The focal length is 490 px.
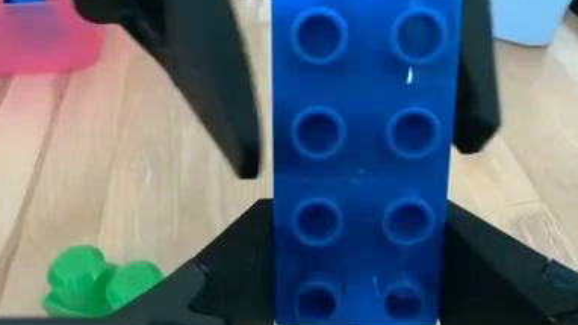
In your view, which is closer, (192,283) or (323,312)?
(192,283)

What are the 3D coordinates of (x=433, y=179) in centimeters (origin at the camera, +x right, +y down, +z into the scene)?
(2.5, 0.3, 8.5)

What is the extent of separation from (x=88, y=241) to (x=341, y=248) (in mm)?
242

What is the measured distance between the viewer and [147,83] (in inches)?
15.68

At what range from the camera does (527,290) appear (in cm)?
6.4

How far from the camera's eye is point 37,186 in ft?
1.055

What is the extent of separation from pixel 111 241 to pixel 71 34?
18.9 centimetres

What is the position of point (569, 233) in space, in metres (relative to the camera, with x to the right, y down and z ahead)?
(0.170, 0.043, 0.293)

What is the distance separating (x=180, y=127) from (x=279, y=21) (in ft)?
0.957

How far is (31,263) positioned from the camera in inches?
11.08

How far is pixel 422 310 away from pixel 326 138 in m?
0.036

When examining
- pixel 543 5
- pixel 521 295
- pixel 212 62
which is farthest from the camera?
pixel 543 5

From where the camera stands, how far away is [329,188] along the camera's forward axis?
0.085 meters

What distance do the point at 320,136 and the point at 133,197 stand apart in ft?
0.839

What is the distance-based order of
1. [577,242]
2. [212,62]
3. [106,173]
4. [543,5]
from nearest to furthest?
[212,62] → [577,242] → [106,173] → [543,5]

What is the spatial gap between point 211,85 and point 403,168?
0.120 feet

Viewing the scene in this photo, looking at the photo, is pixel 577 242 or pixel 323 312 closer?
pixel 323 312

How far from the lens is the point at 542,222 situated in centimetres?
30.0

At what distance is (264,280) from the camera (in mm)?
82

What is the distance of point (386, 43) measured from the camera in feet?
0.263

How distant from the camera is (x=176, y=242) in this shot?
0.957 ft

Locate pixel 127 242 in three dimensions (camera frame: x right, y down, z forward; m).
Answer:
(-0.094, 0.046, 0.291)

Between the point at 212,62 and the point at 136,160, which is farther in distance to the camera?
the point at 136,160
